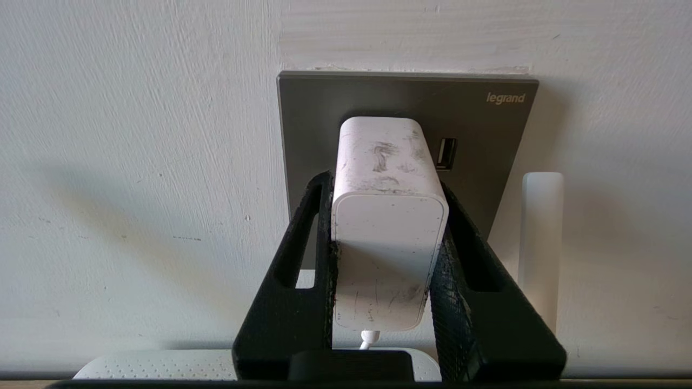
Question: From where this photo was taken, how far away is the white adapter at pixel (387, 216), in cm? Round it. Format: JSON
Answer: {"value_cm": 9}

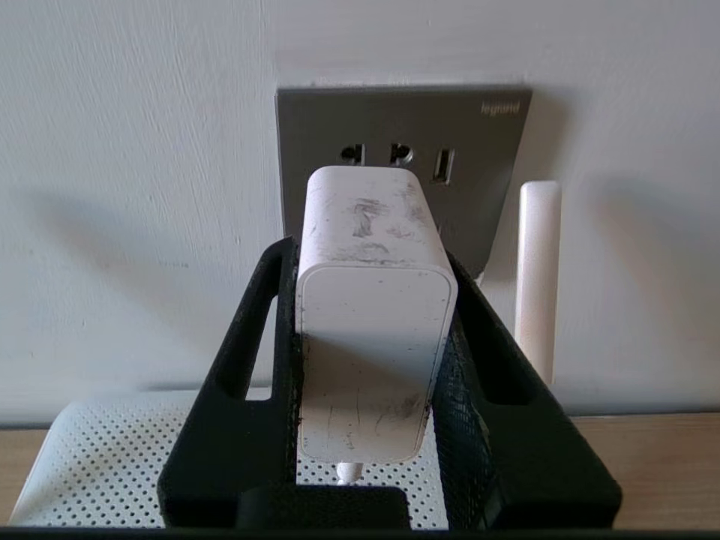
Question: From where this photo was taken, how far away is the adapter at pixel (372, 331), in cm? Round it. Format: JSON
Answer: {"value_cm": 10}

